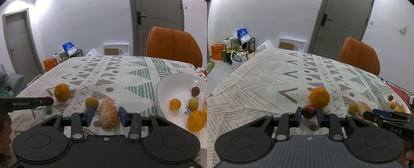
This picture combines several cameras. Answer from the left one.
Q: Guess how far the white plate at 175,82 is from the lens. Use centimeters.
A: 19.1cm
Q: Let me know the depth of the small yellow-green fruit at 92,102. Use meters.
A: 0.188m
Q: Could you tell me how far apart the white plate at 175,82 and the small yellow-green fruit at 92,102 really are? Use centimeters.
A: 19.8cm
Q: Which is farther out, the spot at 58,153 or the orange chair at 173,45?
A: the orange chair at 173,45
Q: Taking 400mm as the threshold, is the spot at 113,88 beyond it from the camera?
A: nope
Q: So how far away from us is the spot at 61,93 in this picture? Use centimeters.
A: 21.1cm
